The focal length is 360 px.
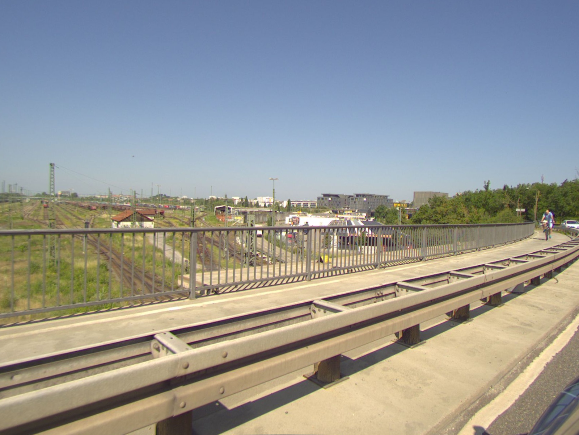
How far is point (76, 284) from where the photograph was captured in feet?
125

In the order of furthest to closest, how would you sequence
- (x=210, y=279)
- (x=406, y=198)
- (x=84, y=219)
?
(x=84, y=219) → (x=210, y=279) → (x=406, y=198)

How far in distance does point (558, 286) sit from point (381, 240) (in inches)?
139

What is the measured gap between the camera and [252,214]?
2331 cm

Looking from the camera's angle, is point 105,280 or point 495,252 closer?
point 495,252

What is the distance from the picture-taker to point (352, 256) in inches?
399

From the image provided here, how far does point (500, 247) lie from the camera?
14753mm

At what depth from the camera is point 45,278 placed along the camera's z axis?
1661 inches

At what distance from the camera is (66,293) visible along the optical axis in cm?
3540

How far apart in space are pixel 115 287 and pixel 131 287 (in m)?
1.95

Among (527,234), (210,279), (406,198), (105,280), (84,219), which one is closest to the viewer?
(527,234)

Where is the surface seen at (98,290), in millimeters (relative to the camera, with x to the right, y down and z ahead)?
(-18759, 6935, 35129)

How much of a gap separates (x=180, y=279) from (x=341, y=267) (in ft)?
136

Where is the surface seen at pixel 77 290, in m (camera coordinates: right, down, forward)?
(-21.57, 7.12, 36.35)

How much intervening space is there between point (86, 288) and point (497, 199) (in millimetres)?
73396

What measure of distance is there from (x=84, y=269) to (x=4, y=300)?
13.8 meters

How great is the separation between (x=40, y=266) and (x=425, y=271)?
178 ft

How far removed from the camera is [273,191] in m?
39.2

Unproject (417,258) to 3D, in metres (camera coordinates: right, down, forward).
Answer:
(3.64, 1.12, 10.29)

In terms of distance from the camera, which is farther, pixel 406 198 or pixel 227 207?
pixel 227 207

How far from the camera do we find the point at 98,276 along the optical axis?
43.8 metres

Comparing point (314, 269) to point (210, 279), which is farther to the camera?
point (210, 279)

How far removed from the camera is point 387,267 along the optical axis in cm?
852
